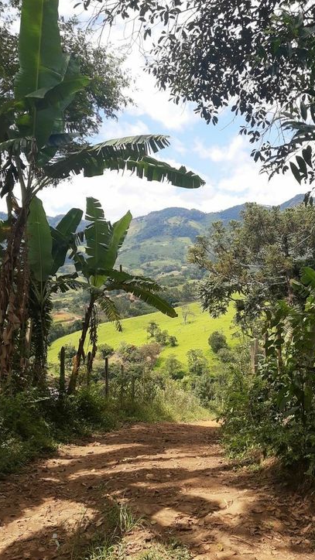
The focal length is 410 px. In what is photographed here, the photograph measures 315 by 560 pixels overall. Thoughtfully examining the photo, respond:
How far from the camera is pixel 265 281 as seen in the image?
15261mm

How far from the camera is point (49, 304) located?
8849mm

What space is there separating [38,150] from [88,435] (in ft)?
16.9

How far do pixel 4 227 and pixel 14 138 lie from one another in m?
1.59

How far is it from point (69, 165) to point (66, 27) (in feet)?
17.3

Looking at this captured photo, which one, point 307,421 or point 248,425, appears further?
point 248,425

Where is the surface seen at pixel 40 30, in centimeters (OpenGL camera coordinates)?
(-177, 378, -631)

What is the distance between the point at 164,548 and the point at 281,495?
1.39m

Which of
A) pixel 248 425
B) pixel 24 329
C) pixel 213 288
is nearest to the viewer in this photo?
pixel 248 425

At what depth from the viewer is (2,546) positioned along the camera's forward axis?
329 cm

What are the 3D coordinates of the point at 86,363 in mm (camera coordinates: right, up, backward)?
(-1700, -2011, -9757)

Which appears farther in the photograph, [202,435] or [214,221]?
[214,221]

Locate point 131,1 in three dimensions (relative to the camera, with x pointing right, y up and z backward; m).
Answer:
(-0.31, 3.30, -4.91)

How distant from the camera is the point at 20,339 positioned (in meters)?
7.24

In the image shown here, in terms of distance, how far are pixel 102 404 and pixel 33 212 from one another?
4259 mm

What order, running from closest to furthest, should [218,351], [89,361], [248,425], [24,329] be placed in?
1. [248,425]
2. [24,329]
3. [89,361]
4. [218,351]

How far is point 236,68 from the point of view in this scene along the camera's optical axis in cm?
538

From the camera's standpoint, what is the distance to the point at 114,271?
895 centimetres

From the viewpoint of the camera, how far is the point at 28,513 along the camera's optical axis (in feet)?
12.8

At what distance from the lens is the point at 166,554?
277 centimetres

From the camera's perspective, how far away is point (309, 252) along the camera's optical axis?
12.9 m

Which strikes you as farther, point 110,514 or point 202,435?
point 202,435

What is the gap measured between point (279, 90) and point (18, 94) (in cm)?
406
